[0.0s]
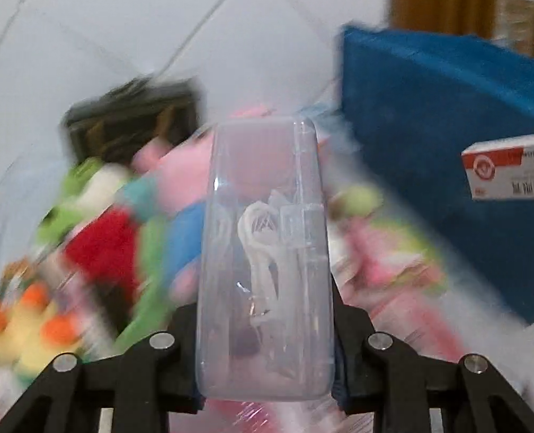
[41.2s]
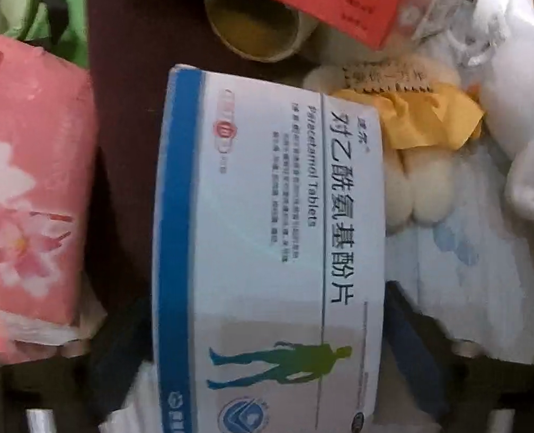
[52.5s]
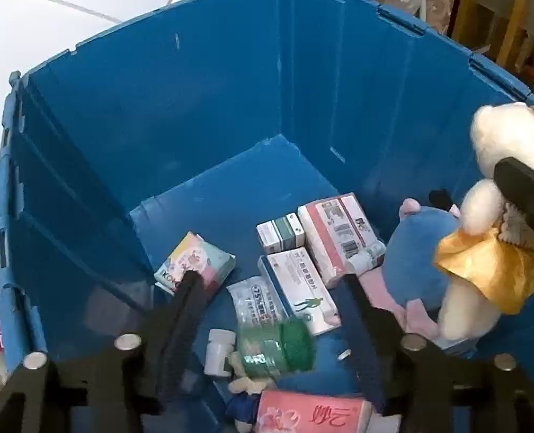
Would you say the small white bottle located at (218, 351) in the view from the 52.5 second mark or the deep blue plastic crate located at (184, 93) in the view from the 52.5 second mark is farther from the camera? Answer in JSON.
{"estimate": "deep blue plastic crate"}
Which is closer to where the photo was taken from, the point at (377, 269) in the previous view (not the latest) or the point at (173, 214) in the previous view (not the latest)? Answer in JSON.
{"estimate": "point at (173, 214) in the previous view (not the latest)"}
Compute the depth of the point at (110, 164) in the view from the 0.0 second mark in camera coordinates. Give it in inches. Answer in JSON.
{"estimate_in": 22.1}
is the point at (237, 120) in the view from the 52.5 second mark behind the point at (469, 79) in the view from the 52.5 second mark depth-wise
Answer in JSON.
{"estimate": true}
